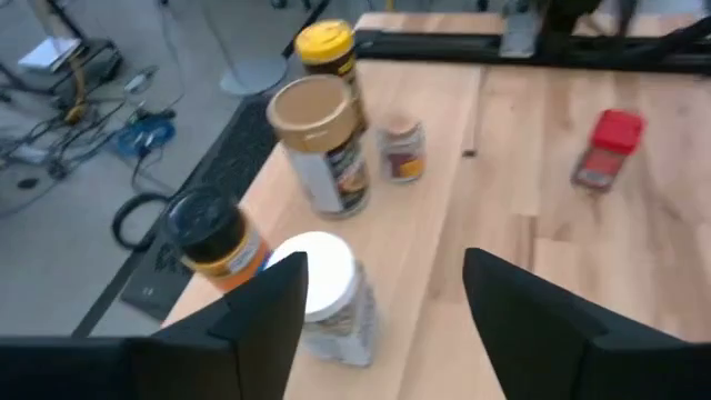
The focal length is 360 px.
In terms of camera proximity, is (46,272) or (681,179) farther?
(46,272)

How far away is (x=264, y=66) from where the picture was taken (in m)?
2.09

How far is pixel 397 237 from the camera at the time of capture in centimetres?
30.4

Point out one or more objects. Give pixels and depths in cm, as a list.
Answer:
- white-lidded jar [331,299]: 16.8 cm

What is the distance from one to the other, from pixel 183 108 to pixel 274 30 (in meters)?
0.81

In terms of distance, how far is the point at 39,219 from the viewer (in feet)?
5.48

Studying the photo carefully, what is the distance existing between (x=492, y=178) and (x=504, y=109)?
149mm

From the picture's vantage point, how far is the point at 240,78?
80.79 inches

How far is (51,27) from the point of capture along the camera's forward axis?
2.43 meters

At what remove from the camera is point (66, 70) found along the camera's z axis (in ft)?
7.08

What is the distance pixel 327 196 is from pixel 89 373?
0.26 meters

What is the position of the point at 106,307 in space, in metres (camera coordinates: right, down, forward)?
(-0.937, 0.385, 1.322)

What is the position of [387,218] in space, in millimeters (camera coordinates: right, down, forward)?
(25, 13, 316)

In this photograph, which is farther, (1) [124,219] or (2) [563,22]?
(1) [124,219]

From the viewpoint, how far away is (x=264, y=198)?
35.4 cm

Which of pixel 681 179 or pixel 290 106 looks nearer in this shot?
pixel 290 106

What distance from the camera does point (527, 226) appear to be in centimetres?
45.2

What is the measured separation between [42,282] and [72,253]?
14.4cm
